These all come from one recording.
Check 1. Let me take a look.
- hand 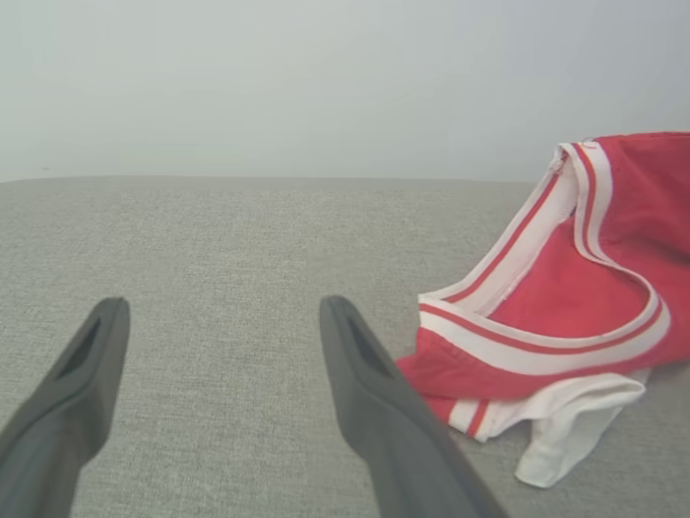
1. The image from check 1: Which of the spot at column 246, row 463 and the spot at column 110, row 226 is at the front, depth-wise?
The spot at column 246, row 463 is closer.
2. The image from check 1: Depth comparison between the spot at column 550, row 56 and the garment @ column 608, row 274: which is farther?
The spot at column 550, row 56.
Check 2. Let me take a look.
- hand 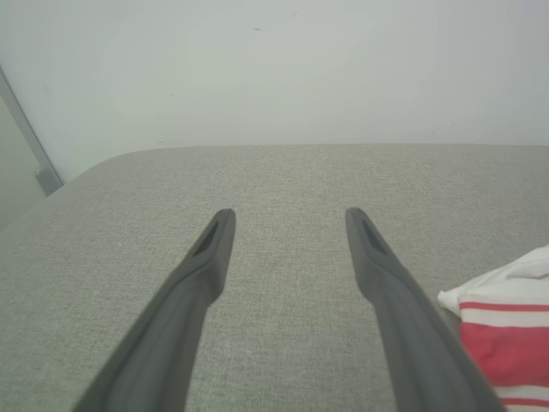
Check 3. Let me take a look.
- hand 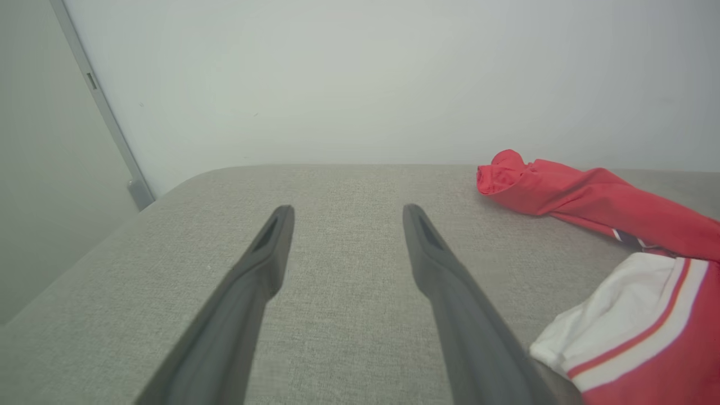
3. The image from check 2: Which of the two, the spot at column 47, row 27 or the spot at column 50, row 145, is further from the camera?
The spot at column 50, row 145 is the more distant one.
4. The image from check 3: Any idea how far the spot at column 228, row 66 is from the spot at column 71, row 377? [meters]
Around 0.590 m.
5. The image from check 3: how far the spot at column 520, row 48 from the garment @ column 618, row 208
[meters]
Roughly 0.392 m in a straight line.
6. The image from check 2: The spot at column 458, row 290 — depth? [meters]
Roughly 0.182 m from the viewpoint.
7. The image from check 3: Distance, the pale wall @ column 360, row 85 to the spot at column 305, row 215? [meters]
Around 0.367 m.
